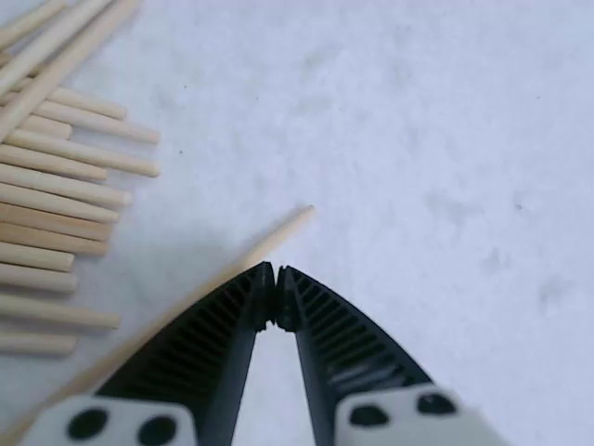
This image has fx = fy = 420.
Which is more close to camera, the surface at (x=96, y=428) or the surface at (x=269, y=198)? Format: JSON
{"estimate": "surface at (x=96, y=428)"}
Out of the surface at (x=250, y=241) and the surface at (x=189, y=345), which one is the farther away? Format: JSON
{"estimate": "surface at (x=250, y=241)"}
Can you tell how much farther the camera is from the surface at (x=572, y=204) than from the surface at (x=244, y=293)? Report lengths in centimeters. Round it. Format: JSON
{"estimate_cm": 7}
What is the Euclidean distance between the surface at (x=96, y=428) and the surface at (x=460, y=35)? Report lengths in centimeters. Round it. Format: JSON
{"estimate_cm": 19}
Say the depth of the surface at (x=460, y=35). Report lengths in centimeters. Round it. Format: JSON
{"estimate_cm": 18}
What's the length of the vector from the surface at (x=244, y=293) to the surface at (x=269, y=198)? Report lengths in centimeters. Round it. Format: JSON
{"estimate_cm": 4}
